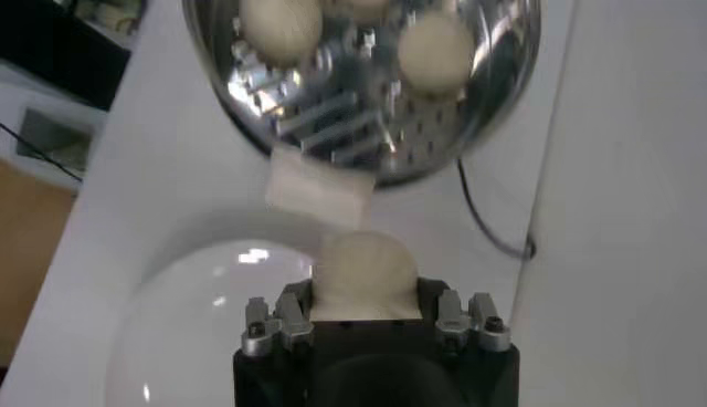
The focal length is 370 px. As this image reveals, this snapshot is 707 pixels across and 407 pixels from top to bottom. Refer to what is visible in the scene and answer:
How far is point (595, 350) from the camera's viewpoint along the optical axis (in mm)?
375

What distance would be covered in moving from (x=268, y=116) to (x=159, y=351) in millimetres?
316

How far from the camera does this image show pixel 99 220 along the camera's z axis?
0.448 meters

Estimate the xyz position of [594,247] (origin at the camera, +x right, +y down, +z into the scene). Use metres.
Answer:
(0.279, 0.043, 0.421)

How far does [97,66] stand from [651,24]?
1091 mm

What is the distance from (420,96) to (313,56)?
0.113 metres

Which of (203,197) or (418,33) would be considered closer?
(418,33)

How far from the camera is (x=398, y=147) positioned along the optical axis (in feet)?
1.183

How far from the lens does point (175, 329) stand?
44.2cm

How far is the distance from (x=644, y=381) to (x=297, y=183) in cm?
35.0

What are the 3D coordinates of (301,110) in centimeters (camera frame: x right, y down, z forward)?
(-5.3, -9.6, 34.8)

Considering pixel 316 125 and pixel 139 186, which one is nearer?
pixel 316 125

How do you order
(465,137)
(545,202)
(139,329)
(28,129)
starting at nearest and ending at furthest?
(465,137), (139,329), (545,202), (28,129)

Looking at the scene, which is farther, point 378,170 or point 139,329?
point 139,329

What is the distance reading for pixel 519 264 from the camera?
0.528 metres

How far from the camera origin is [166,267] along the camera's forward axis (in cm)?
45.5

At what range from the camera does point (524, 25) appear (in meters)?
0.325

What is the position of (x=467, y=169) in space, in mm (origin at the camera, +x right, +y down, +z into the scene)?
(163, -59, 530)

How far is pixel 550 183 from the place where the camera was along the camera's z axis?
542 millimetres

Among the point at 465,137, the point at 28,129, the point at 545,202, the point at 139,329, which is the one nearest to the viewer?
the point at 465,137

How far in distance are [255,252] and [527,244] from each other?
38.4 centimetres

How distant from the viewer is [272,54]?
0.333 metres

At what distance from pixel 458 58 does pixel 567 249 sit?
0.293m
